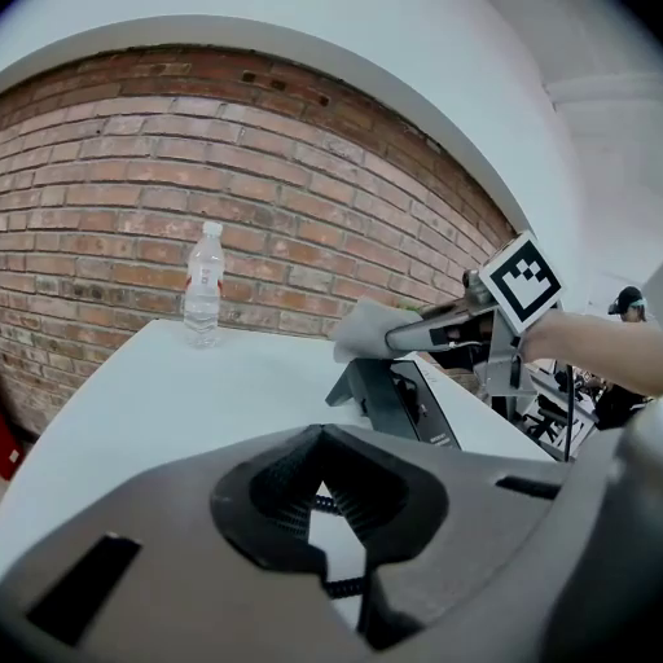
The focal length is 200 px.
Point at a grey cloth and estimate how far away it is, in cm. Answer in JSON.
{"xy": [360, 332], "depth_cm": 25.6}
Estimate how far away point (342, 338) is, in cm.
27.1
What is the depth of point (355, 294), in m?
0.544
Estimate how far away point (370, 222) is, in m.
0.479
